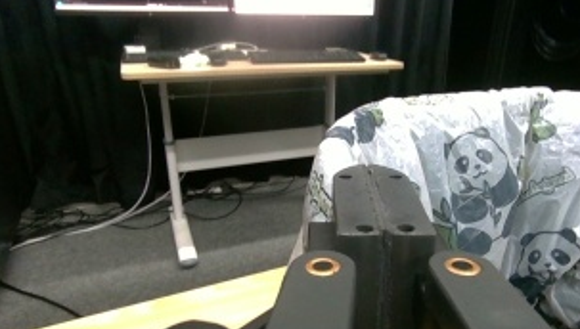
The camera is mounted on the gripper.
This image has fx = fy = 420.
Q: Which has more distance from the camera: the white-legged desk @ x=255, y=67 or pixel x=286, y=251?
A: As for pixel x=286, y=251 and the white-legged desk @ x=255, y=67, the farther away is pixel x=286, y=251.
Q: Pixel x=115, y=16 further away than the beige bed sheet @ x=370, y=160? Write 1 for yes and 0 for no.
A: I don't see the beige bed sheet anywhere in the frame.
